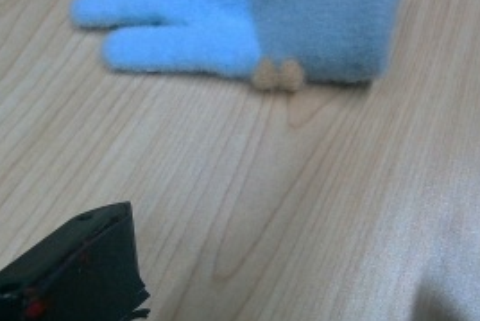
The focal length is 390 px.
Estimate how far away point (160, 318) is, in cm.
10.5
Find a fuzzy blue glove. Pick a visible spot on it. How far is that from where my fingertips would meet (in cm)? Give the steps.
Where the fingertips would meet: pixel (314, 234), depth: about 11.4 cm
Fuzzy blue glove: pixel (276, 40), depth: about 13.5 cm
Forward = object depth - fingertip depth = 13.5 - 11.4 = 2.1 cm
Right of the fingertips: about -1.1 cm
Down from the fingertips: about -6.6 cm
Total distance = sqrt(forward^2 + right^2 + down^2) = sqrt(2.1^2 + (-1.1)^2 + (-6.6)^2) = 7.0 cm
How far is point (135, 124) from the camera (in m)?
0.135
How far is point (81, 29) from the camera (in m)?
0.157
